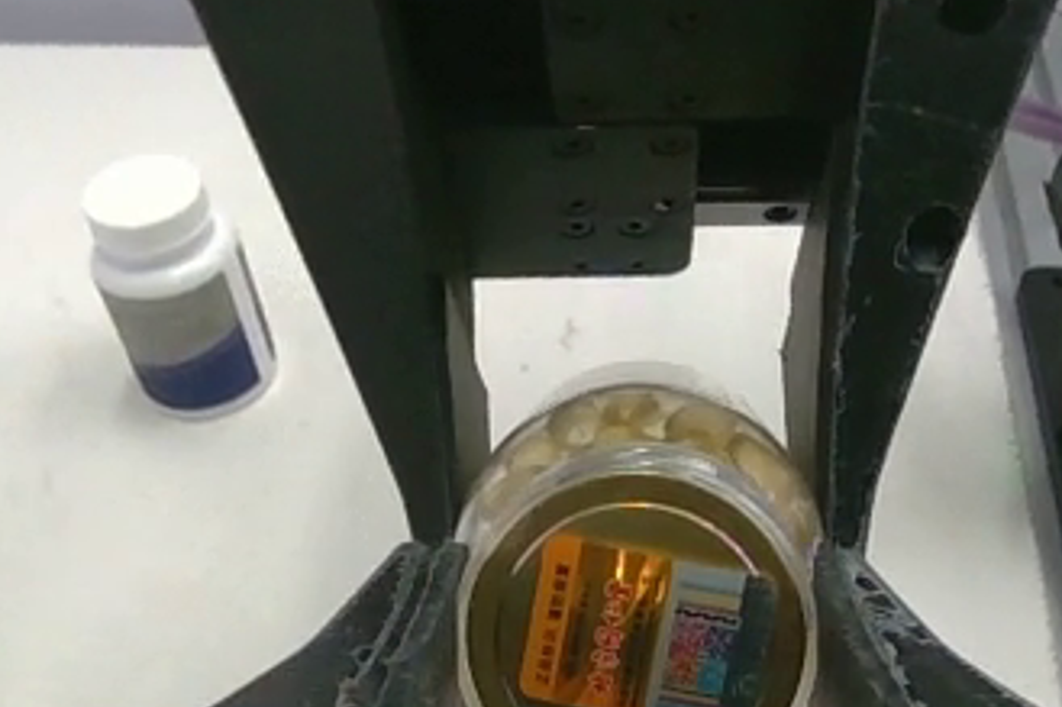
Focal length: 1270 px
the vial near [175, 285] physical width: 0.048 m.
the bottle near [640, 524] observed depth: 0.135 m.
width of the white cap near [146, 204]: 0.038 m.
